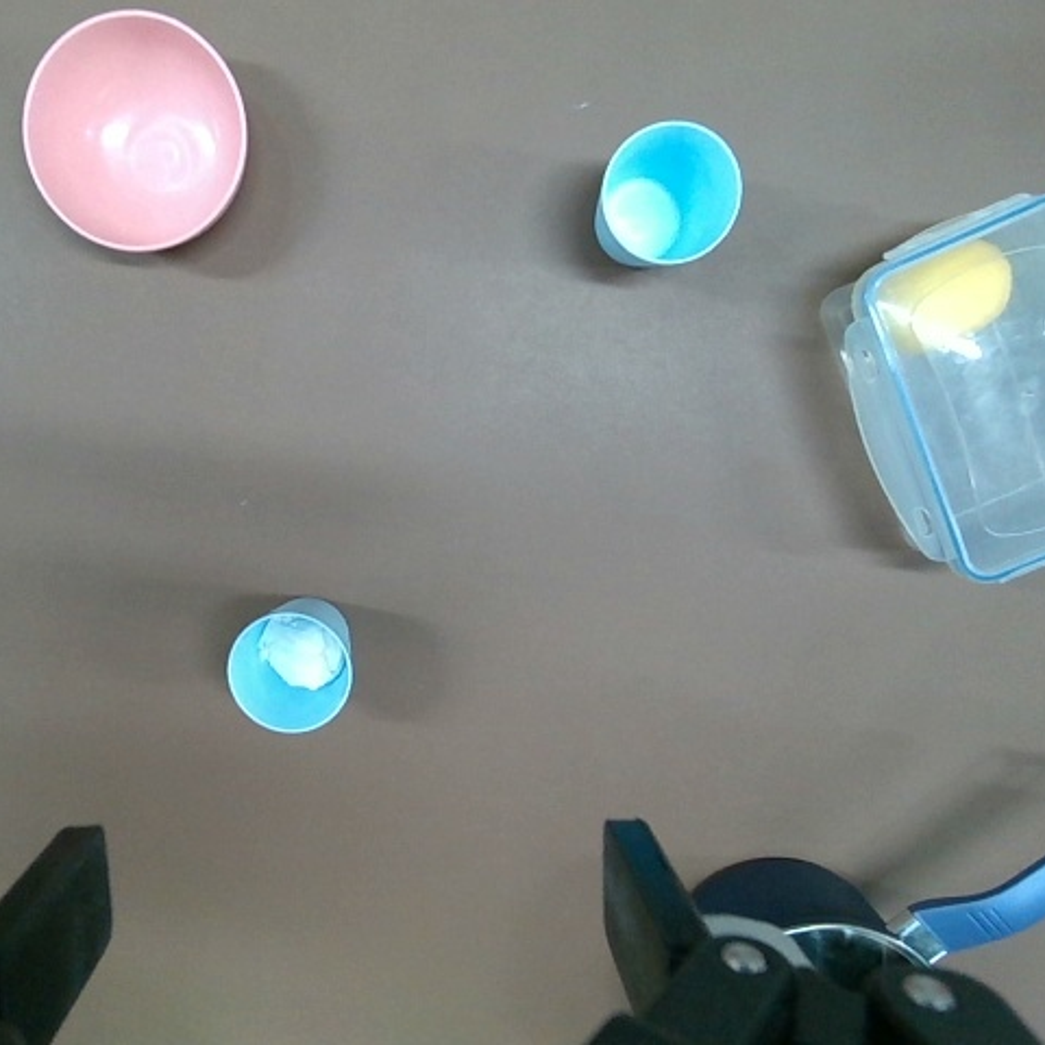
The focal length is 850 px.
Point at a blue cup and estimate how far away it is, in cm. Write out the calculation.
Position in the image: (673, 179)
Endpoints: (668, 123), (668, 264)
Span in the image = 264 - 123 = 141 px
Actual span: about 8.2 cm
Distance = focal length * actual span / span in the image = 850 * 8.2 / 141 = 49.4 cm
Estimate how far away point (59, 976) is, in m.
0.129
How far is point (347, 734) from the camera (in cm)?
60.3
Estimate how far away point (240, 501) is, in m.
0.580
